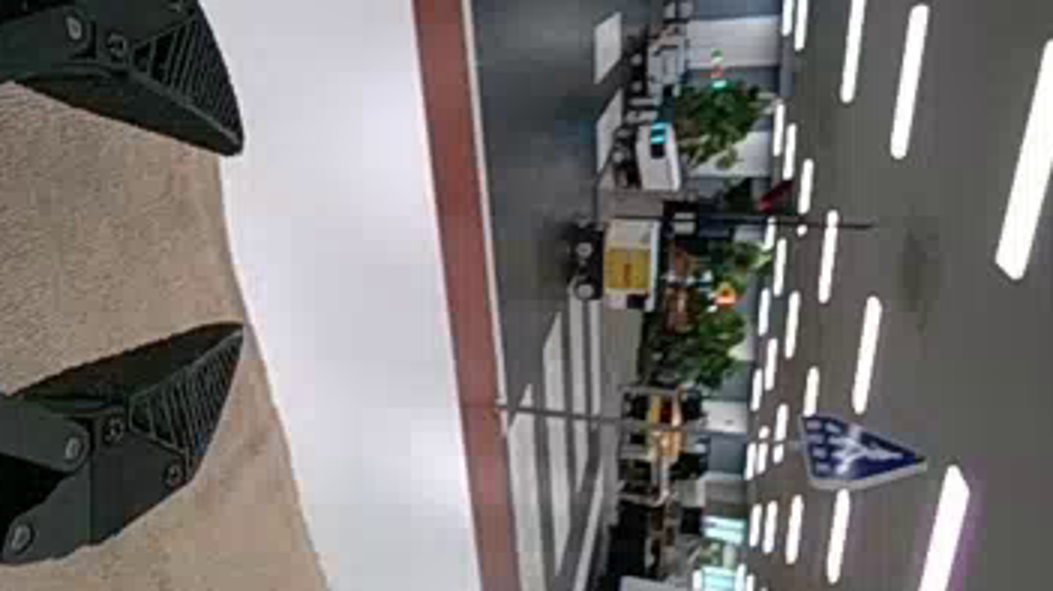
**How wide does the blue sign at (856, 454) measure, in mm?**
457 millimetres

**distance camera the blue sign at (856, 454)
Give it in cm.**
289.3 centimetres

